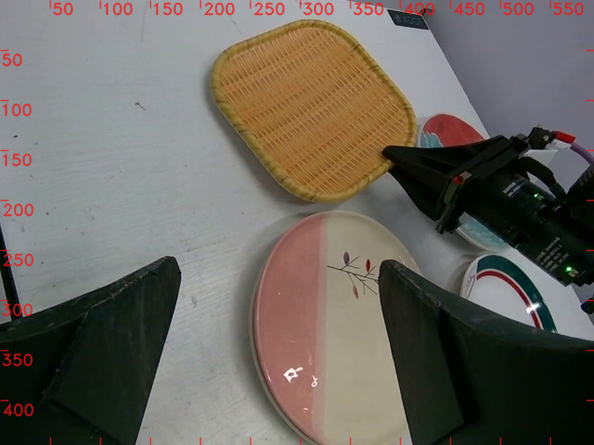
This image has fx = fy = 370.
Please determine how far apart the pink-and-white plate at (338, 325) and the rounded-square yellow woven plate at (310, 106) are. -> 0.239 m
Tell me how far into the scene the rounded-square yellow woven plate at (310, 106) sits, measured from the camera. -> 0.408 m
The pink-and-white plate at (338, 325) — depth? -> 0.324 m
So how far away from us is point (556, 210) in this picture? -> 0.301 m
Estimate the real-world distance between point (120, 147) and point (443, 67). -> 0.592 m
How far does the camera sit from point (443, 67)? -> 0.654 m
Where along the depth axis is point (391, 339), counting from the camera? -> 0.130 m
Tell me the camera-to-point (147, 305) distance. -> 0.120 m
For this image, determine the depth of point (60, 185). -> 0.266 m
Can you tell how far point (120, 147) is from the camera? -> 0.299 m
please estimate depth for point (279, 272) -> 0.309 m
